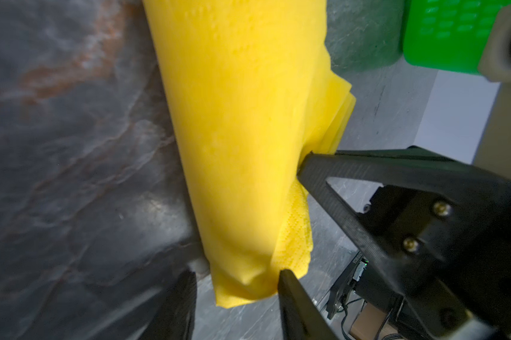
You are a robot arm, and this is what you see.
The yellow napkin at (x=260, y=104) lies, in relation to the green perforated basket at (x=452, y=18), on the left side of it in the image.
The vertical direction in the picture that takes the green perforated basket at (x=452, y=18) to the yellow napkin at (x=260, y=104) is down.
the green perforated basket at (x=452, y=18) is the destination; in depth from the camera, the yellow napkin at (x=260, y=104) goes farther
